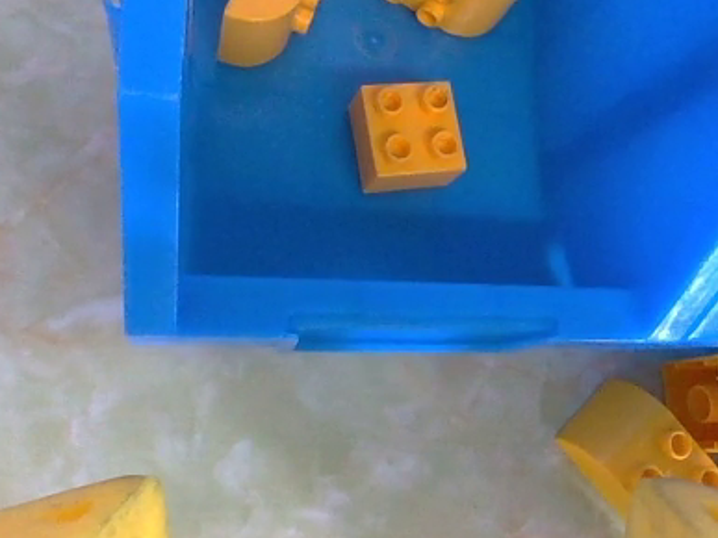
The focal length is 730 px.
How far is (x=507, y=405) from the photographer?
0.823 feet

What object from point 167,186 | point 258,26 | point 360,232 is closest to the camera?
point 167,186

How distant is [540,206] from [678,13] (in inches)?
3.43

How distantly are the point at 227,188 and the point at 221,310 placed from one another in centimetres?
7.2

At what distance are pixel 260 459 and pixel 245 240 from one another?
0.07 metres

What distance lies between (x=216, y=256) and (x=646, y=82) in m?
0.14

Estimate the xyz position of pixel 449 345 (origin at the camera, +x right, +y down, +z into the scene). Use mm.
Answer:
(27, 23, 218)

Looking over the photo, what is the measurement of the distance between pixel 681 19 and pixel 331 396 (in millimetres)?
152

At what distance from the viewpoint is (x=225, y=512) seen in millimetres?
223

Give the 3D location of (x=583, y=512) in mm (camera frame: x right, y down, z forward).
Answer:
(77, 84, 250)

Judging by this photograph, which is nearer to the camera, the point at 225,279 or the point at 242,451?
the point at 225,279

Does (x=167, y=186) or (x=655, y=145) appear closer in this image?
(x=167, y=186)

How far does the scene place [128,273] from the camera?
0.16 m

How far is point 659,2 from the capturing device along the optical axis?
0.665 ft

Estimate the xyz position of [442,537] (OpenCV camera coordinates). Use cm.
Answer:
(2.7, 8.6, 23.7)

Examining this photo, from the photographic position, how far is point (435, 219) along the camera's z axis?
255 millimetres

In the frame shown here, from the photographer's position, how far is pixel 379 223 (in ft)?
0.82

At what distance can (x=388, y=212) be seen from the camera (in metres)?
0.25

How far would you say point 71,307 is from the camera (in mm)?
223

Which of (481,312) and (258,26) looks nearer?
(481,312)

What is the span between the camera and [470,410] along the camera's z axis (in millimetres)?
247

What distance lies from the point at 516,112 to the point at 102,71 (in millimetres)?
147

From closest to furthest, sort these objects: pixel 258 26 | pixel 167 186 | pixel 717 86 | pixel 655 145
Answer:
pixel 167 186 < pixel 717 86 < pixel 655 145 < pixel 258 26
